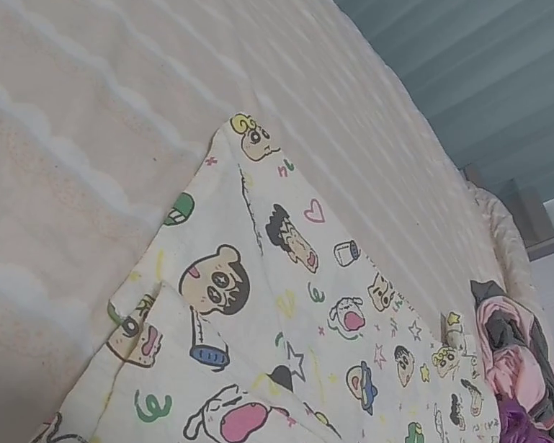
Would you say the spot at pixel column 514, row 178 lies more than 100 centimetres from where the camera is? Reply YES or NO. YES
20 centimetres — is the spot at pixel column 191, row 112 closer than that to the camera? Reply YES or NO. NO
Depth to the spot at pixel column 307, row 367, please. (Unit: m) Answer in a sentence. In camera coordinates, the spot at pixel column 307, row 367 has a depth of 0.251 metres.
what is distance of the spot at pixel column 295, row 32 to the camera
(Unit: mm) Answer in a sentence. The spot at pixel column 295, row 32 has a depth from the camera of 608 millimetres.
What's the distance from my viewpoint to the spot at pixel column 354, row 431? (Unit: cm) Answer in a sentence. The z-distance from the camera to the spot at pixel column 354, row 431 is 25.9 centimetres.
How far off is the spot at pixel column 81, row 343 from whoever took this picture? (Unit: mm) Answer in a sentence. Along the camera's viewing axis, the spot at pixel column 81, row 343 is 139 millimetres out.
